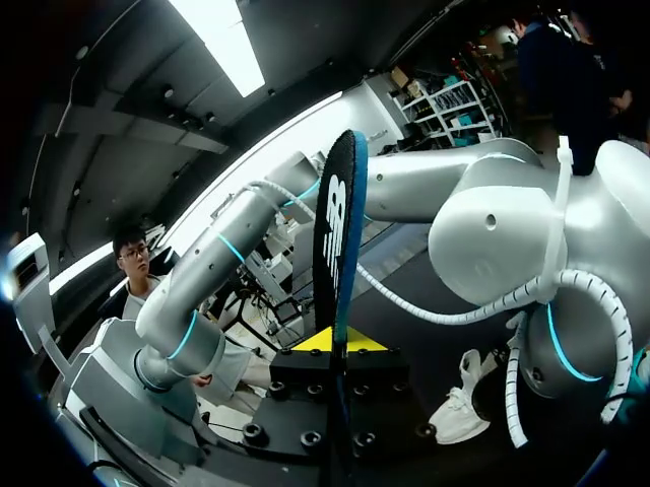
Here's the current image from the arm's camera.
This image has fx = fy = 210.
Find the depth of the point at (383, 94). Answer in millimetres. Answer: 3965 mm
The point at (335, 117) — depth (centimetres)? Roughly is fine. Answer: 411 cm
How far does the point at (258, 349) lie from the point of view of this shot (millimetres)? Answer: 2341 mm
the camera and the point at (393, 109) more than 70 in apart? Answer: yes
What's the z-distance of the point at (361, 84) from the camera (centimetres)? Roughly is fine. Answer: 395 cm
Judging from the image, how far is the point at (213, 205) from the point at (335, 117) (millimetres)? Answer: 3436 mm
